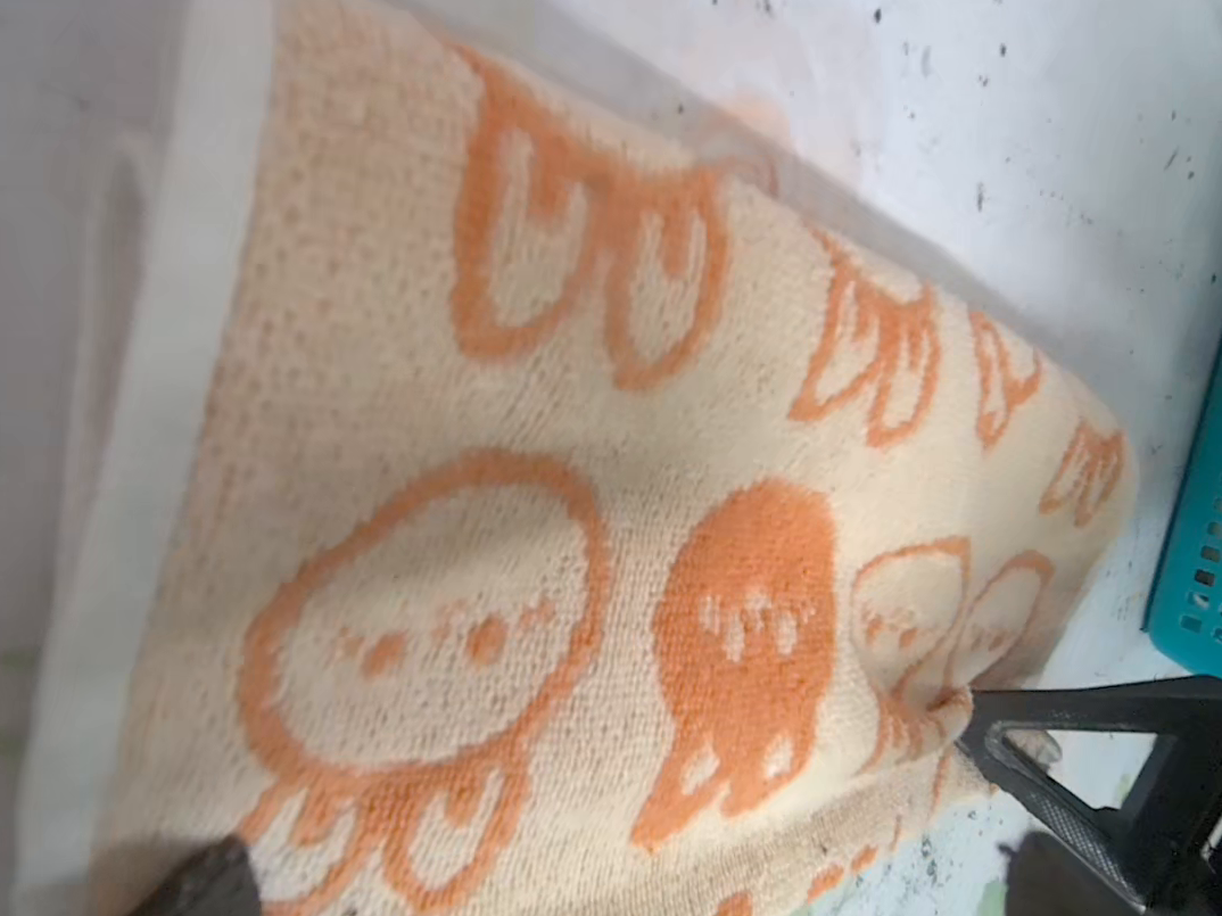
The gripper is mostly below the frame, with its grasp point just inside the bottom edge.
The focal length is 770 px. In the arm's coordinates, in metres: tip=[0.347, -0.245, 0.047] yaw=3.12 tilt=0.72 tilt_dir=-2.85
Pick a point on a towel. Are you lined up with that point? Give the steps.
Towel: at (575, 518)
Going straight down, the gripper lands at: (527, 792)
Gap right in the image ≈ 0.008 m
Gap up in the image ≈ 0.038 m
Image right, in the arm's axes = (cos(yaw), sin(yaw)) = (cos(3.12), sin(3.12)) = (-1.000, 0.022)
Image up, in the arm's axes = (-sin(yaw), cos(yaw)) = (-0.022, -1.000)
Move = gap right × image right + gap up × image up = 0.008 × (-1.000, 0.022) + 0.038 × (-0.022, -1.000) = (-0.009, -0.038) m
Goal = tip + move = (0.347, -0.245) + (-0.009, -0.038) = (0.338, -0.283) m
Length of the move = √((-0.009)² + (-0.038)²) = 0.039 m
Lined up (within 0.02 m)? 0.039 ≥ 0.02, so no
